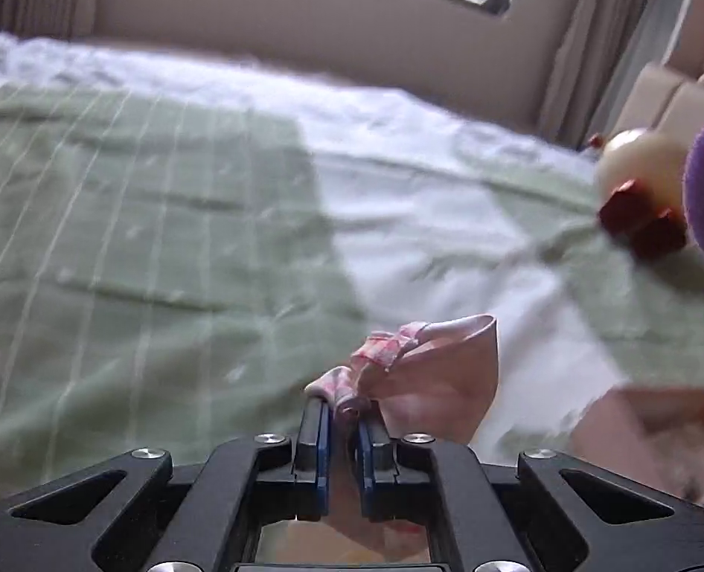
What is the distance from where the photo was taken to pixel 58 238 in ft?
1.56

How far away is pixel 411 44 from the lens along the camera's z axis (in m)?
2.00

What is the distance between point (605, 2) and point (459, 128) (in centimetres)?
118.4

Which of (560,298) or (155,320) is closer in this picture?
(155,320)

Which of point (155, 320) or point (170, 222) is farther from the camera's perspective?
point (170, 222)

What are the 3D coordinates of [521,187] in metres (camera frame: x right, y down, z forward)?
(0.305, -0.176, 0.964)

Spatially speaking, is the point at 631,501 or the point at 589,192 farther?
the point at 589,192

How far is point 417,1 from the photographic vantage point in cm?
190.7

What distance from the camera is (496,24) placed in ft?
6.46

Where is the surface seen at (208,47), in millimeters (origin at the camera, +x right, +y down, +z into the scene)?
(-526, -883, 1885)

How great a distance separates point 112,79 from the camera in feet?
3.02

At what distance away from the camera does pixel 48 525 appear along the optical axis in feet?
0.22

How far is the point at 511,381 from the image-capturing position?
0.51 metres

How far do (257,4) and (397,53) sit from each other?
0.56m

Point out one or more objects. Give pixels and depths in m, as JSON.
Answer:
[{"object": "green checked bedspread", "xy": [128, 206], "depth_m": 0.569}, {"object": "pink box", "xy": [701, 459], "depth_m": 0.424}, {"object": "pink cloth", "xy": [426, 366], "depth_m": 0.147}]

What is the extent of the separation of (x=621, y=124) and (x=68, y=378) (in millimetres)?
1438

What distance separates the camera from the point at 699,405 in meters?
0.47

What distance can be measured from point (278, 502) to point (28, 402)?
310 mm
